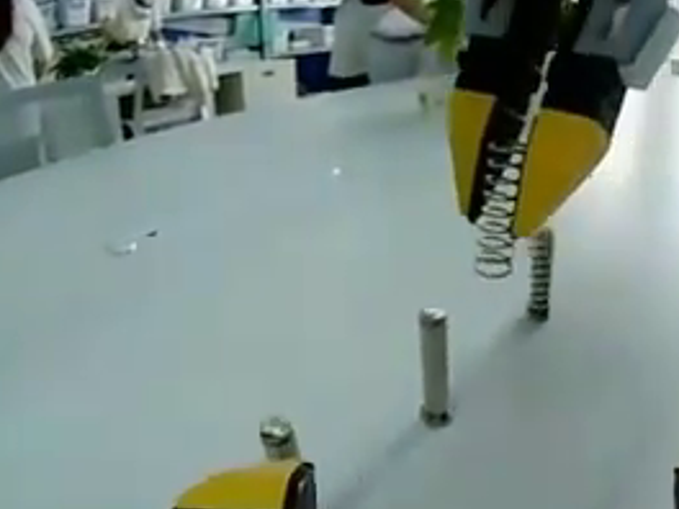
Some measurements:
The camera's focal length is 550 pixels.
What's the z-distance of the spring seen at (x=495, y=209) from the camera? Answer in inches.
Approximately 7 inches

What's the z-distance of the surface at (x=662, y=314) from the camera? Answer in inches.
Approximately 12 inches

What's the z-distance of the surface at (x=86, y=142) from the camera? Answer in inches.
Approximately 41 inches

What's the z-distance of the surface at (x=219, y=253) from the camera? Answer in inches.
Approximately 19 inches

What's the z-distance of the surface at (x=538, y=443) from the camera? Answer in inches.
Approximately 9 inches

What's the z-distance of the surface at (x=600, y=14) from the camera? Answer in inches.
Approximately 6 inches

